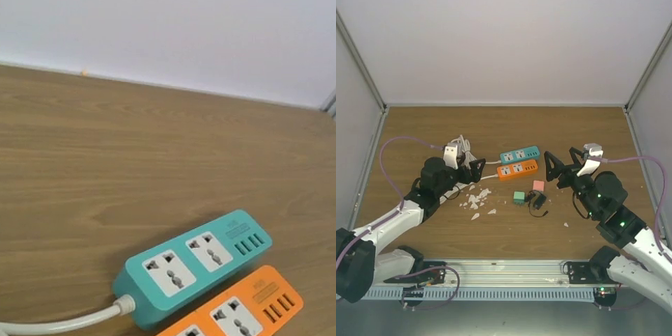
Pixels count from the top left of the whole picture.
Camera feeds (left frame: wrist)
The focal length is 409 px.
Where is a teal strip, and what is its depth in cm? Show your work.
Location: (194, 264)
Endpoints: (174, 237), (208, 291)
Apparent size = √((208 - 174)² + (291 - 237)²) = 64 px
True size ≈ 5.1 cm
Distance from the camera = focal length · true size / apparent size = 409 · 5.1 / 64 = 32.6 cm
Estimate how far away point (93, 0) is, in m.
0.460
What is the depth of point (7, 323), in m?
0.264
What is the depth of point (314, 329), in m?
0.380
